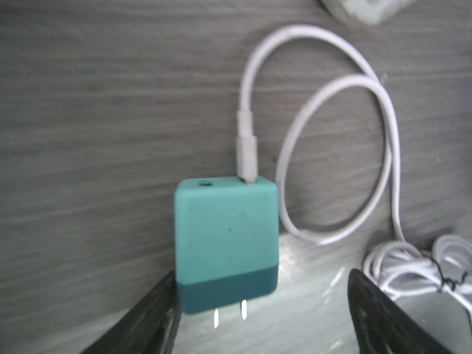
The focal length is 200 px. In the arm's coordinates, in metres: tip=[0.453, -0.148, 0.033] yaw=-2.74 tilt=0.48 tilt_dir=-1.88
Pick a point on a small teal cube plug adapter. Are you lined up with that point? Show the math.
Small teal cube plug adapter: at (227, 220)
Going straight down, the gripper lands at: (254, 268)
Gap right in the picture ~ -0.018 m
Gap up in the picture ~ 0.036 m
Picture right, in the arm's axes = (cos(yaw), sin(yaw)) = (cos(-2.74), sin(-2.74)) = (-0.920, -0.391)
Picture up, in the arm's axes = (-sin(yaw), cos(yaw)) = (0.391, -0.920)
Move = gap right * picture right + gap up * picture up = -0.018 * (-0.920, -0.391) + 0.036 * (0.391, -0.920) = (0.031, -0.026) m
Target = tip + move = (0.453, -0.148) + (0.031, -0.026) = (0.484, -0.174) m
Distance to move = sqrt(0.031**2 + (-0.026)**2) = 0.040 m
Lined up (within 0.02 m)? 0.040 >= 0.02, so no
